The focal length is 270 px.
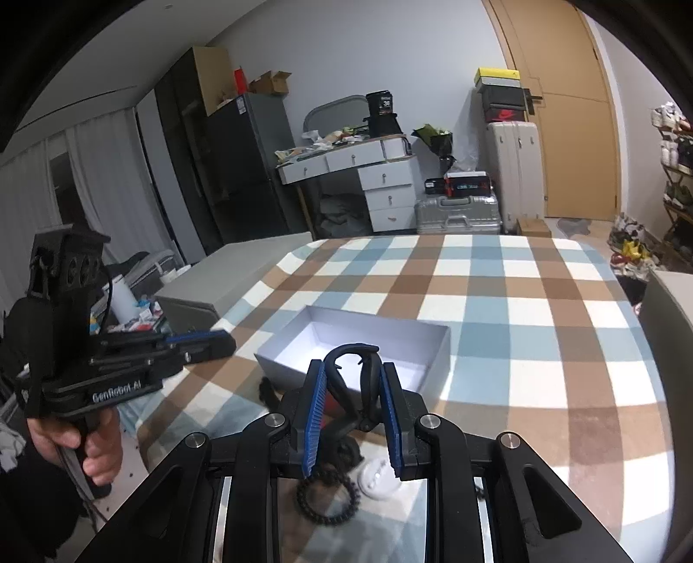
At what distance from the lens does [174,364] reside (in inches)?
5.28

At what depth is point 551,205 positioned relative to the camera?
1.57 meters

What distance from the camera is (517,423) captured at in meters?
0.19

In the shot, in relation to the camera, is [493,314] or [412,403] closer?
[412,403]

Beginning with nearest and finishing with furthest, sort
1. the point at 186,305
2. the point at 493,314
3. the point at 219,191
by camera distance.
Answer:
1. the point at 493,314
2. the point at 186,305
3. the point at 219,191

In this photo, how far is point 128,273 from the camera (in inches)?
53.57

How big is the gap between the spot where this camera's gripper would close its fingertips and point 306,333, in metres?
0.21

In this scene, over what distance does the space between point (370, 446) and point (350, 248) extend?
1.680 ft

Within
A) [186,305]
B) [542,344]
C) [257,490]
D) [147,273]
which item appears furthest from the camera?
[147,273]

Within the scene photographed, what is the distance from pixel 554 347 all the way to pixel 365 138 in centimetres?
171.0

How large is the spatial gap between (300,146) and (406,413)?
8.108 feet

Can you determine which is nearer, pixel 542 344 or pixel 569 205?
pixel 542 344

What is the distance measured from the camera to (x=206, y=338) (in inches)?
6.53

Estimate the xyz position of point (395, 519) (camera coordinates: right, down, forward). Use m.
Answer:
(0.032, 0.168, 0.152)

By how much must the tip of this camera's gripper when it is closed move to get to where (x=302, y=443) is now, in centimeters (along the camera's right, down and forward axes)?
(-1.7, 0.7, -5.8)

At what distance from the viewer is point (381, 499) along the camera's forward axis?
0.560ft

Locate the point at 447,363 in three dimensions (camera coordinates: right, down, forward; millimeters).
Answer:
(93, 62, 249)

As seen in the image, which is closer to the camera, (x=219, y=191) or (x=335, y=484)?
(x=335, y=484)

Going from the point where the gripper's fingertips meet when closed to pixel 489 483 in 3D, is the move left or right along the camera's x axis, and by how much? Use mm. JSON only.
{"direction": "right", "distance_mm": 40}

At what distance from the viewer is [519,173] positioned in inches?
46.49

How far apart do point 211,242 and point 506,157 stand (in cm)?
278.4

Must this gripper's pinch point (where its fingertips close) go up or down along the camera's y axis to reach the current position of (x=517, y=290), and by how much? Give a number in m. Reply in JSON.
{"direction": "up", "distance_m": 0.052}

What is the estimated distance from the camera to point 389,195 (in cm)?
162.6

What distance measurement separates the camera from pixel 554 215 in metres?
1.60

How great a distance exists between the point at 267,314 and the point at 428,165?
1790 mm

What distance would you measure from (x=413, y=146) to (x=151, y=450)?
2109 millimetres

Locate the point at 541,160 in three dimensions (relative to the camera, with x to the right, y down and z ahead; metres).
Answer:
(1.064, -0.792, 1.083)
